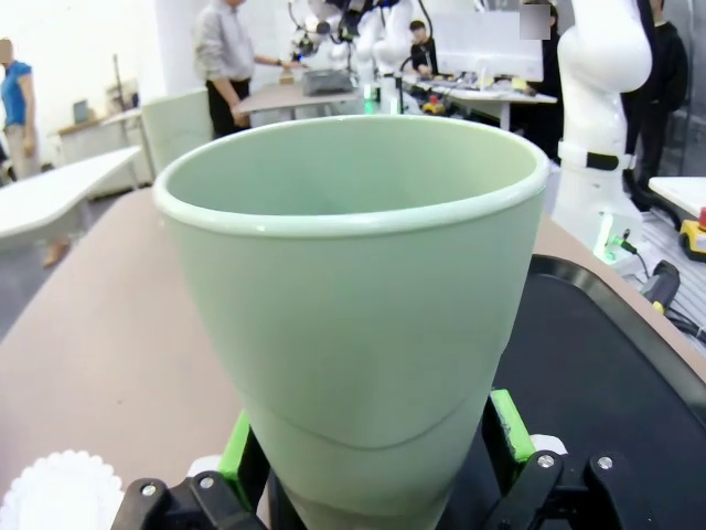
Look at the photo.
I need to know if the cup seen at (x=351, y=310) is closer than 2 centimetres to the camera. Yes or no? No.
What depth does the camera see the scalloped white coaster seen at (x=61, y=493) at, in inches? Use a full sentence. From the lens, the scalloped white coaster seen at (x=61, y=493) is about 6.4 inches away.
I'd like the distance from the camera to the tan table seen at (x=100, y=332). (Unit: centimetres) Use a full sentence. In camera coordinates, the tan table seen at (x=100, y=332) has a depth of 29.4 centimetres.
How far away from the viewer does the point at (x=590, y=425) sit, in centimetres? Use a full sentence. Looking through the camera, the point at (x=590, y=425) is about 18.7 centimetres away.
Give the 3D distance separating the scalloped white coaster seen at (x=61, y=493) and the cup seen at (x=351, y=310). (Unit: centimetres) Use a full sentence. The distance of the scalloped white coaster seen at (x=61, y=493) from the cup seen at (x=351, y=310) is about 23.3 centimetres.
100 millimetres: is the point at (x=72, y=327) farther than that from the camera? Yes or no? Yes.
